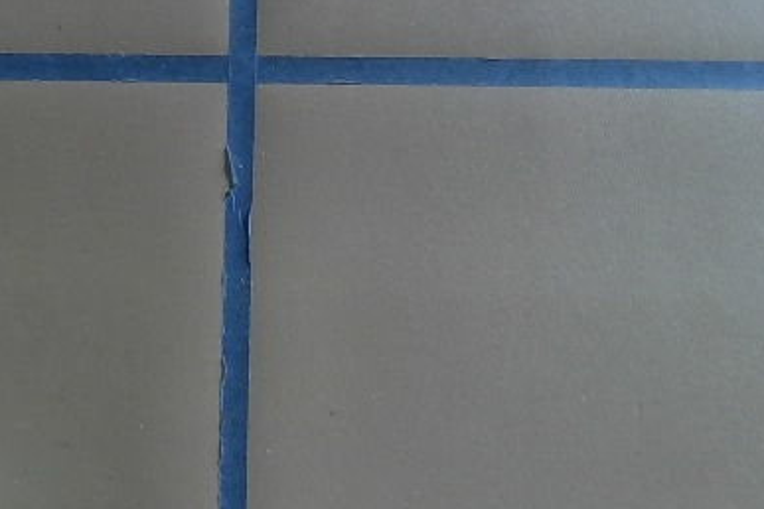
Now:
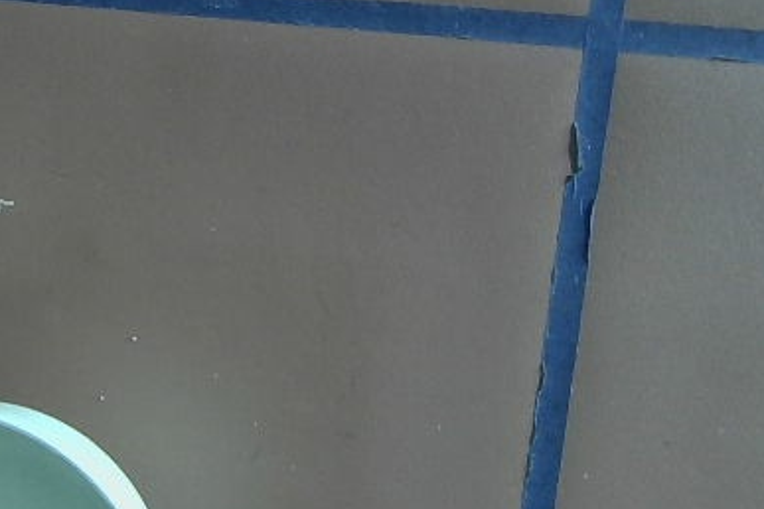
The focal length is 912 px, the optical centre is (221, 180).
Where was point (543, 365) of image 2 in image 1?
[223, 359]
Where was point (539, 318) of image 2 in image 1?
[216, 318]
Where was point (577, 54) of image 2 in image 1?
[222, 87]
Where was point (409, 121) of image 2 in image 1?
[88, 157]
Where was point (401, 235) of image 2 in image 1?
[92, 258]
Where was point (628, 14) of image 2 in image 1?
[260, 51]
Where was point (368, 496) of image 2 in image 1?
[85, 498]
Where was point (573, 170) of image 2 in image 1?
[230, 187]
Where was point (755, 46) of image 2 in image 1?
[362, 70]
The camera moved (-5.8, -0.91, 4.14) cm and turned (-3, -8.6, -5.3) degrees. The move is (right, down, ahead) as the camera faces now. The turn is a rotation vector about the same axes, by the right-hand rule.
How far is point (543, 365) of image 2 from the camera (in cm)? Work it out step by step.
Match in image 1: (223, 359)
Lens distortion: small
Without the rotation = (223, 359) rotated by (3, 8.6, 5.3) degrees = (346, 317)
Disparity in x = 346 - 543 = -197 px
Pixels from centre = 346 - 221 = 125 px
Depth = (focal length * move right - pixels from centre * move ahead) / disparity = (912 * (-5.8) - 125 * 4.14) / (-197) = (-5289.6 - 517.5) / (-197) = -5807.1 / (-197) = 29.5 cm
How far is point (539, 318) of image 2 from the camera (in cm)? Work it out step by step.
Match in image 1: (216, 318)
Lens distortion: small
Without the rotation = (216, 318) rotated by (3, 8.6, 5.3) degrees = (343, 276)
Disparity in x = 343 - 539 = -196 px
Pixels from centre = 343 - 221 = 122 px
Depth = (focal length * move right - pixels from centre * move ahead) / disparity = (912 * (-5.8) - 122 * 4.14) / (-196) = (-5289.6 - 505.08) / (-196) = -5794.68 / (-196) = 29.6 cm
